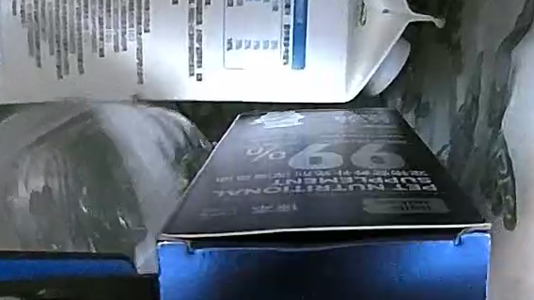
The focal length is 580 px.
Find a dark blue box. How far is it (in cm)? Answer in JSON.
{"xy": [324, 258], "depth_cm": 9.8}
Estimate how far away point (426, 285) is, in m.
0.10
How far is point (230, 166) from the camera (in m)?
0.14
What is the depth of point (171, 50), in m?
0.20
